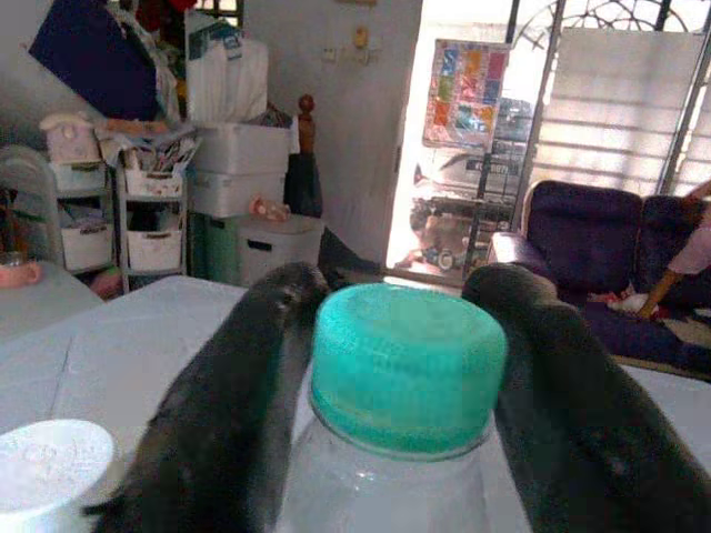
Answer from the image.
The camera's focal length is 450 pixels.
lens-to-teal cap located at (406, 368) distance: 2.5 inches
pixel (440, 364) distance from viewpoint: 2.5 inches
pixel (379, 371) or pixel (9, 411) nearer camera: Pixel (379, 371)
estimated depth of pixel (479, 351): 2.6 inches
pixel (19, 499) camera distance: 4.6 inches
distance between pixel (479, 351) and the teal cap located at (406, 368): 0.5 inches
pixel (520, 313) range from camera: 3.1 inches
